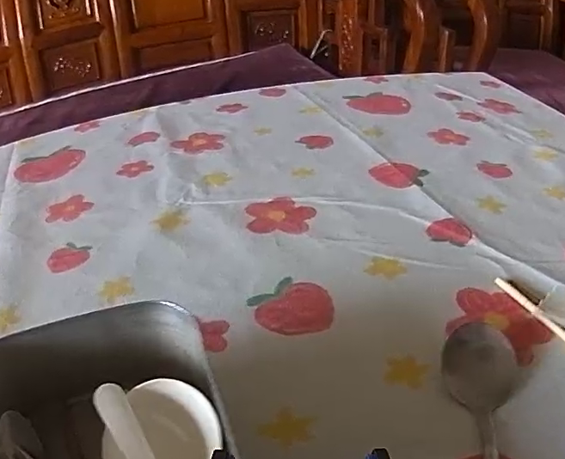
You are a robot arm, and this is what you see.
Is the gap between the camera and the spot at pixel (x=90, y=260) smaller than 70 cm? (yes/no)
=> yes
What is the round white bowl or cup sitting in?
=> It is sitting in a grey metal tray.
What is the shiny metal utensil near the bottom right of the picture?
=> It is a metal spoon.
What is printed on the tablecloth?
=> It is printed with red strawberries, red flowers and small yellow flowers on a white background.
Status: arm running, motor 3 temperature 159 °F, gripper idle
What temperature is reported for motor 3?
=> Motor 3 is reported at 159 °F.
